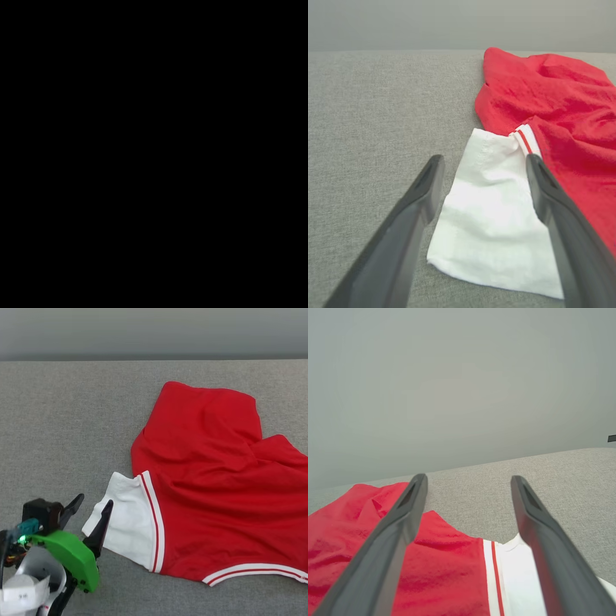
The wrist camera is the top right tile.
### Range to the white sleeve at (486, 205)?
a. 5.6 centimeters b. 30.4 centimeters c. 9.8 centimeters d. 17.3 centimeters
d.

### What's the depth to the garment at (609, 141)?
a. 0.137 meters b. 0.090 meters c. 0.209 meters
c.

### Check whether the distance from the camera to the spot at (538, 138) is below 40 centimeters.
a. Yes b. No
a.

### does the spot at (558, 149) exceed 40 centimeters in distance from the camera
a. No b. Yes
a.

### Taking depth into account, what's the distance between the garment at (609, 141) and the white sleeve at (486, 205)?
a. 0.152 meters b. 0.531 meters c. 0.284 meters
a.

